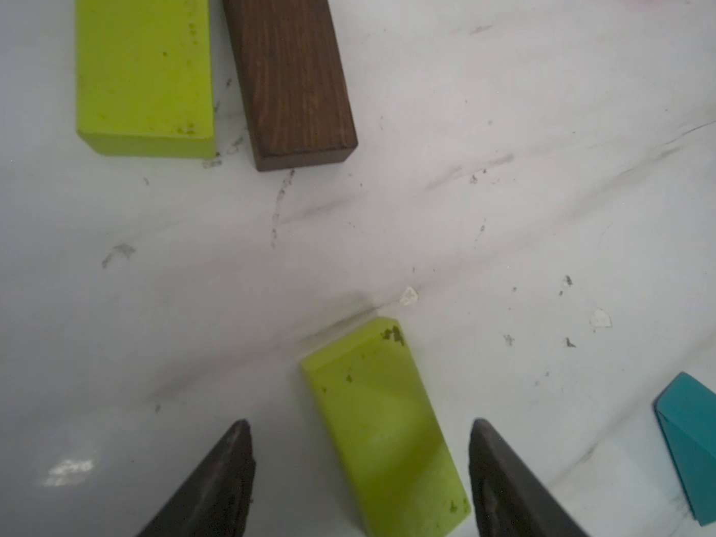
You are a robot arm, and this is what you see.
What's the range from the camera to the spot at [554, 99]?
Around 5.9 in.

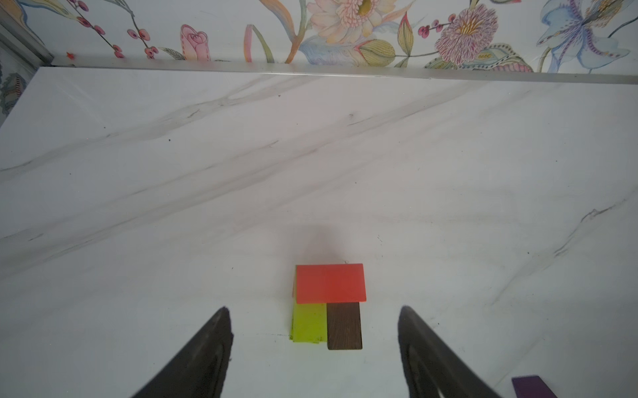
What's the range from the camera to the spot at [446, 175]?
Around 12.1 in.

